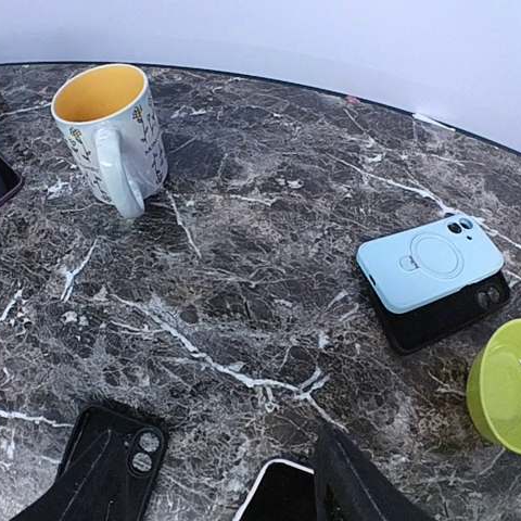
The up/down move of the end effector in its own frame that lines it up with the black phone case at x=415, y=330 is 9 cm down.
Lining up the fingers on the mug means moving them 9 cm left and 6 cm up.
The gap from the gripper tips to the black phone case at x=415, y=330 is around 25 cm.
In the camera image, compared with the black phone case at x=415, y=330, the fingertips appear lower.
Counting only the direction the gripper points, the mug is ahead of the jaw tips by 22 cm.
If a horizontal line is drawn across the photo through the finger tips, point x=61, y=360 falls above it.
